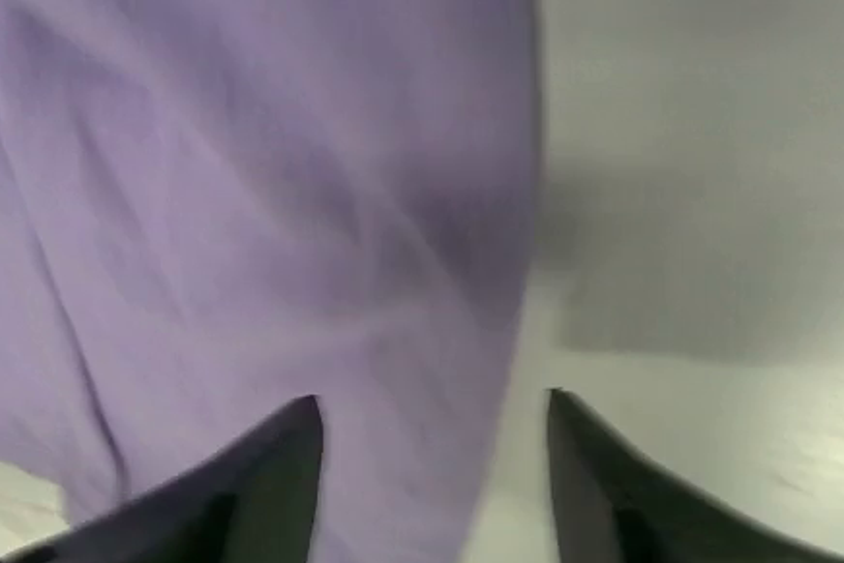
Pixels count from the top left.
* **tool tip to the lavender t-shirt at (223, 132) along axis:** 0.039 metres
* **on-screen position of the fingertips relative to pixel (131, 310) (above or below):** below
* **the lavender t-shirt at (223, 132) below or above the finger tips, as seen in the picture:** above
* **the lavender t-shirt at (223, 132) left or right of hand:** left
